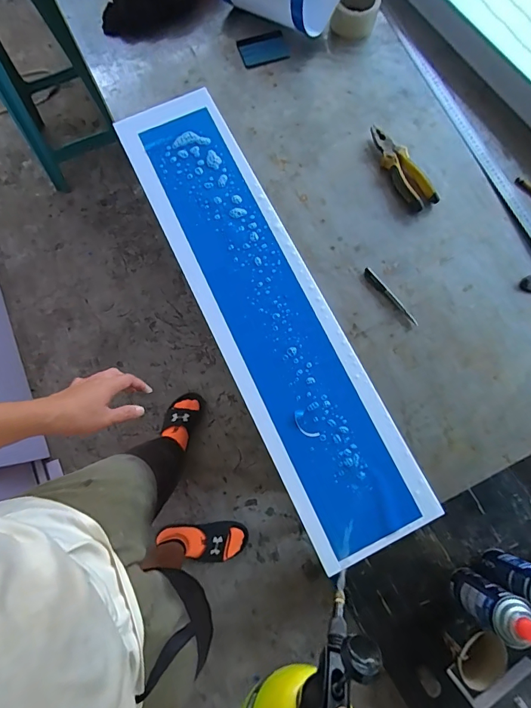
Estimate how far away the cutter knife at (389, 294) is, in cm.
69.9
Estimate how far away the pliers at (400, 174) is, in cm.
75.5
